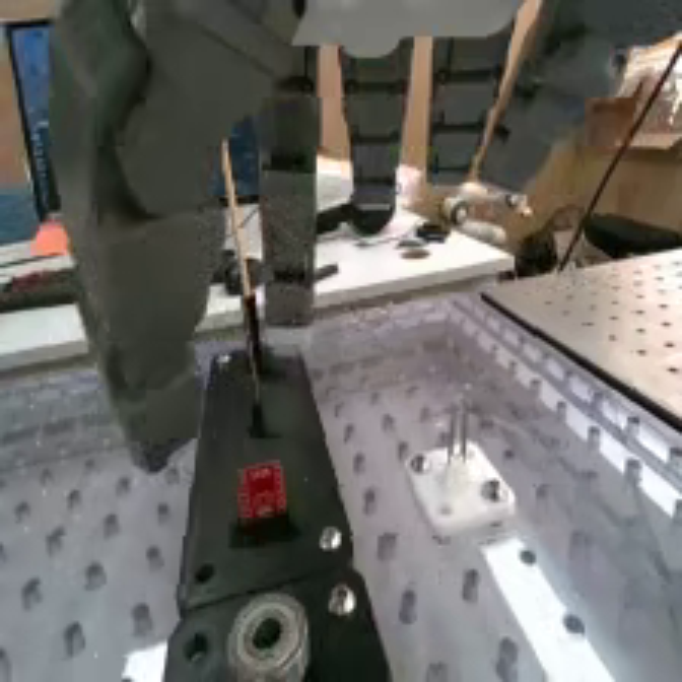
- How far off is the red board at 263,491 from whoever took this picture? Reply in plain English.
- Along the camera's viewing axis, the red board at 263,491 is 17.6 centimetres out.
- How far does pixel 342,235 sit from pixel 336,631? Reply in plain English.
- A string stretched from pixel 336,631 to pixel 342,235 would measure 89.4 centimetres.
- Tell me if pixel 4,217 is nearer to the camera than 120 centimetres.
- No.
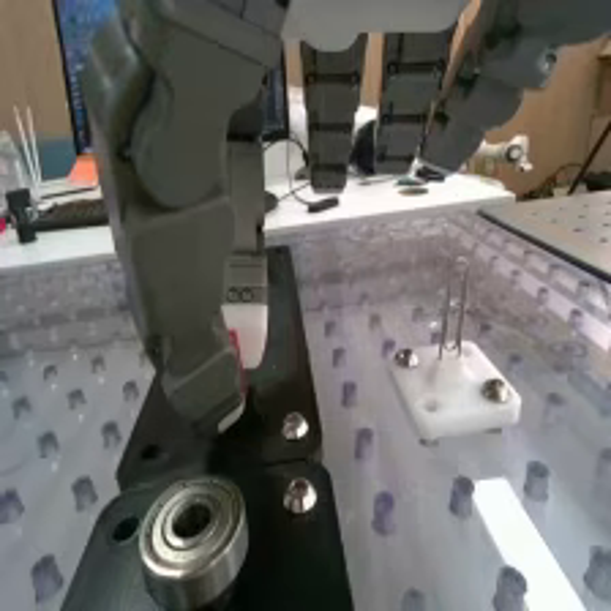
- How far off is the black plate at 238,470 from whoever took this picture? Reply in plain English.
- Along the camera's viewing axis, the black plate at 238,470 is 11.7 centimetres out.
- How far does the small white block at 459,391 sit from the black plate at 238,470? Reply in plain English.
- A string stretched from the black plate at 238,470 to the small white block at 459,391 would measure 8.3 centimetres.
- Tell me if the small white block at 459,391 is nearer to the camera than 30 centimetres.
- Yes.
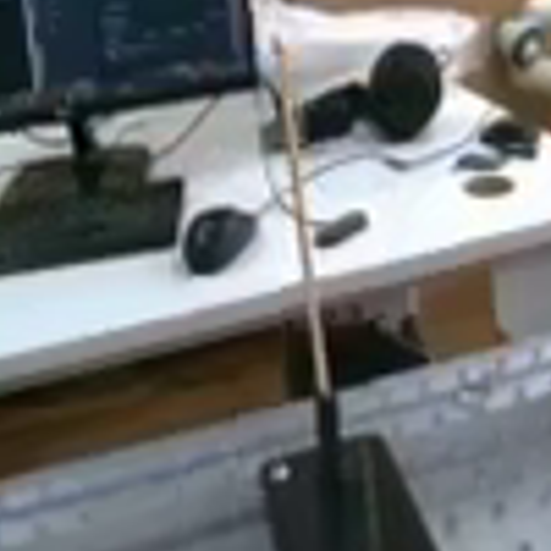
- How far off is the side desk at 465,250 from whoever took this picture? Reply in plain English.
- Along the camera's viewing axis, the side desk at 465,250 is 78.1 centimetres out.
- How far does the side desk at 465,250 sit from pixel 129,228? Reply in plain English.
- A string stretched from pixel 129,228 to the side desk at 465,250 would measure 38.0 centimetres.
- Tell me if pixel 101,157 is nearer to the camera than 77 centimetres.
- No.
